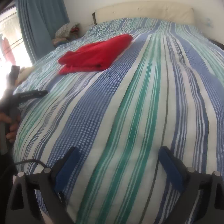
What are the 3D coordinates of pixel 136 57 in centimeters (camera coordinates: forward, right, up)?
(24.0, 6.0, 14.0)

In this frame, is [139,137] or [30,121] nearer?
[139,137]

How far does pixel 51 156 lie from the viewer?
10.9 centimetres

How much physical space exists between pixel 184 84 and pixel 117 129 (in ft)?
0.418

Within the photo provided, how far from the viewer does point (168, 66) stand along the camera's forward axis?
0.593 ft

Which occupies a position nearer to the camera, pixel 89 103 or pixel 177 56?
pixel 89 103

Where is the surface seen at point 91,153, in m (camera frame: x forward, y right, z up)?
(0.104, -0.022, -0.043)

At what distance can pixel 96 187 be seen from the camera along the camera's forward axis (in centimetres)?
8.0

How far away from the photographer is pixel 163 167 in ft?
0.258

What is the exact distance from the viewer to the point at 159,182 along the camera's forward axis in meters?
0.071

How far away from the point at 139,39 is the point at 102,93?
38.6cm

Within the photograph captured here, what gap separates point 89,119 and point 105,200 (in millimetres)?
97

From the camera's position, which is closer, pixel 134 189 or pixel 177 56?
pixel 134 189

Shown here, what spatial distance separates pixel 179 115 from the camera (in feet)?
0.345

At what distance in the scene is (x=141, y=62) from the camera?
0.687 feet

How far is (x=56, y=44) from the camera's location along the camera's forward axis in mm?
1582

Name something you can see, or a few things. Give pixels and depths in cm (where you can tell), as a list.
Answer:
- bedspread [151,103]: 12.7 cm
- cream headboard [144,12]

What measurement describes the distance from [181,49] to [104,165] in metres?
0.397
